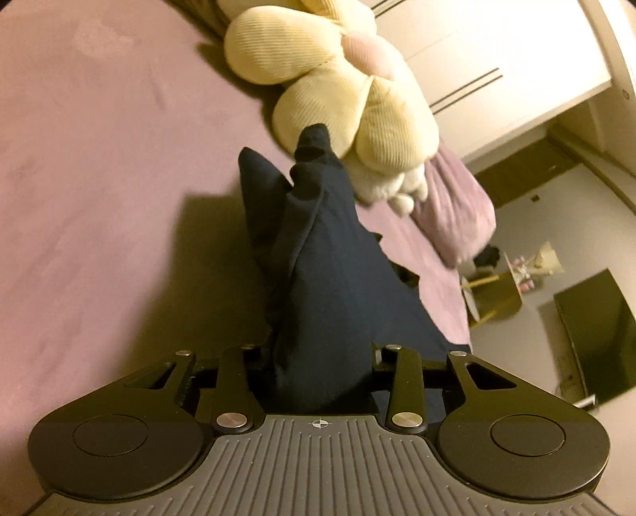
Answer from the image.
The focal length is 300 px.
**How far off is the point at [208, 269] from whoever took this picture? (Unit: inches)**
Approx. 10.2 inches.

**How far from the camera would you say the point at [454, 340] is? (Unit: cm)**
Approx. 69.8 centimetres.

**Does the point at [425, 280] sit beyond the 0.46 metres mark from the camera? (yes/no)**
Yes.

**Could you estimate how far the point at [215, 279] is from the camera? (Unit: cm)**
Approx. 26.1 centimetres.

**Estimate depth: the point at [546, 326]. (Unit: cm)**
Approx. 173.0 centimetres.

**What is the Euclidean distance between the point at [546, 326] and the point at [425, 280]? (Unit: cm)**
Approx. 185.3 centimetres.

